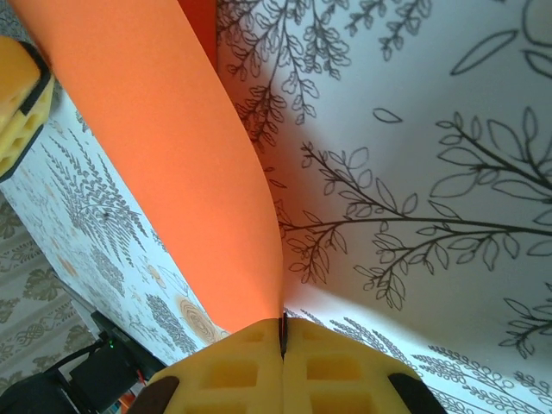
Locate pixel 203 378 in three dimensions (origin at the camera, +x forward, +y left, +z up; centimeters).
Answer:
(6.5, 1.5, -3.3)

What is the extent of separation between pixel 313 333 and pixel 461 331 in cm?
3.4

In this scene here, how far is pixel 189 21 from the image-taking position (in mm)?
82

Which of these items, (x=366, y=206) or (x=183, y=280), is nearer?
(x=366, y=206)

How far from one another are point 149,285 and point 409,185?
20.7 centimetres

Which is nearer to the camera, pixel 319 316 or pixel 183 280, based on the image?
pixel 319 316

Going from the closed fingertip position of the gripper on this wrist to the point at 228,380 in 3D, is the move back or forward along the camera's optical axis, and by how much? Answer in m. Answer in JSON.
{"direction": "back", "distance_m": 0.021}

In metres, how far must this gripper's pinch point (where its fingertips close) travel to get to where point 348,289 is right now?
0.022

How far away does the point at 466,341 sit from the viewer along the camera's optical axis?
78 millimetres

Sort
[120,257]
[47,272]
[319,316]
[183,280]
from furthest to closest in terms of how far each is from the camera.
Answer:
[47,272] > [120,257] > [183,280] > [319,316]

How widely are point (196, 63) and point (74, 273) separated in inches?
17.96

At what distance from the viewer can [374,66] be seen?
60mm

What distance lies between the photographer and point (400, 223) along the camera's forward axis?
7.4cm

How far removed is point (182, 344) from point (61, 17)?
8.64 inches

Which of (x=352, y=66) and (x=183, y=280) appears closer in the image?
(x=352, y=66)

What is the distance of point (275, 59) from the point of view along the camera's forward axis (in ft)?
0.240

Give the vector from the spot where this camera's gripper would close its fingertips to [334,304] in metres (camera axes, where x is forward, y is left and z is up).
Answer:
(0.010, -0.016, 0.006)

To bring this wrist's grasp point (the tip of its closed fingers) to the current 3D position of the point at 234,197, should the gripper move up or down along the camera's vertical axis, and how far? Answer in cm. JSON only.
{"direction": "up", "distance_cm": 3.8}

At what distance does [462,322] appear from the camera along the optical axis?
7.6 cm

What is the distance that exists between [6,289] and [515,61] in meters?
0.767

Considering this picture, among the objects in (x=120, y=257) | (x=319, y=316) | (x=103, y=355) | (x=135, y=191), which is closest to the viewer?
(x=319, y=316)

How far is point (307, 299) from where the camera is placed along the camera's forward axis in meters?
0.112

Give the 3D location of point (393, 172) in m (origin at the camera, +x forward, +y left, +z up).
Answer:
(0.068, -0.023, 0.007)

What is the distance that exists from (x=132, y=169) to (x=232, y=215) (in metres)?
0.059

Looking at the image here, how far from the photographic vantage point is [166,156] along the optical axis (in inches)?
4.47

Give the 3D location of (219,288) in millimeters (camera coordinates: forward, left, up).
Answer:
(139, 24, -34)

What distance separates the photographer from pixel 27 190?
1.182 ft
